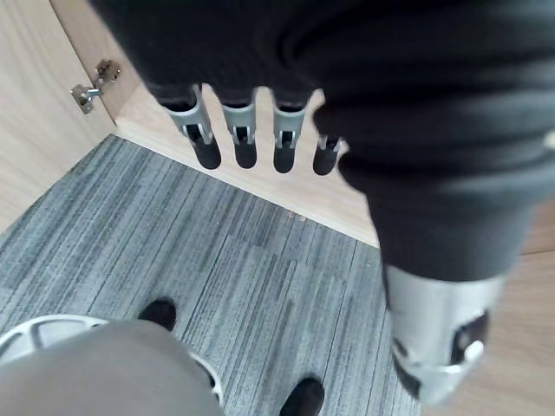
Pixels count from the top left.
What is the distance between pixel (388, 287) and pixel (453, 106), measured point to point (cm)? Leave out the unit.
5.4
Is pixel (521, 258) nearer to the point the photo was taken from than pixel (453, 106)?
No
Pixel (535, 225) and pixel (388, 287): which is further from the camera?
pixel (535, 225)
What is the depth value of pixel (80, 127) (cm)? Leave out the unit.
45.2
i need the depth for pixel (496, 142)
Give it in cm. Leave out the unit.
4.8
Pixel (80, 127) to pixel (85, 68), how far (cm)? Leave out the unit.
10.5
